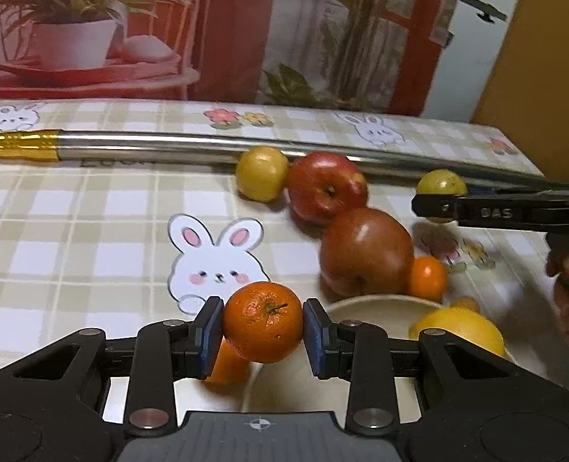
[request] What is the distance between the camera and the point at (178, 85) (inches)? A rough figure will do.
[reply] Approximately 25 inches.
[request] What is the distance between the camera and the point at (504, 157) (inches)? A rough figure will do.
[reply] Approximately 21 inches.
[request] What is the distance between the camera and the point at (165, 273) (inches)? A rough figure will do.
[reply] Approximately 10 inches.
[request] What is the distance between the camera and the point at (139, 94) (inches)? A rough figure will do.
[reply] Approximately 24 inches.
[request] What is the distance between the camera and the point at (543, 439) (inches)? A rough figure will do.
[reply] Approximately 2 inches.
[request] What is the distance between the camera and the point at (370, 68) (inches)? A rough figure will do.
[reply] Approximately 28 inches.
